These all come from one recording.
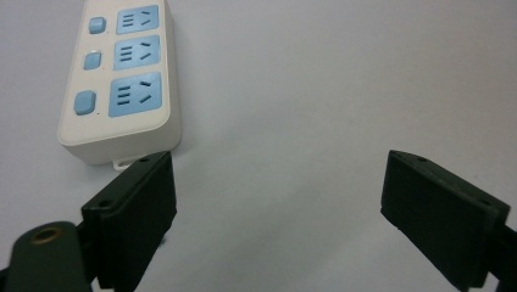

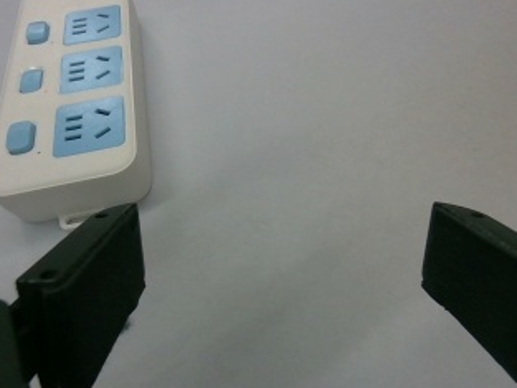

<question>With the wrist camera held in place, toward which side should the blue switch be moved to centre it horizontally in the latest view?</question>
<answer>Right.</answer>
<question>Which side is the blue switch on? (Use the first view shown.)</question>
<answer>Left.</answer>
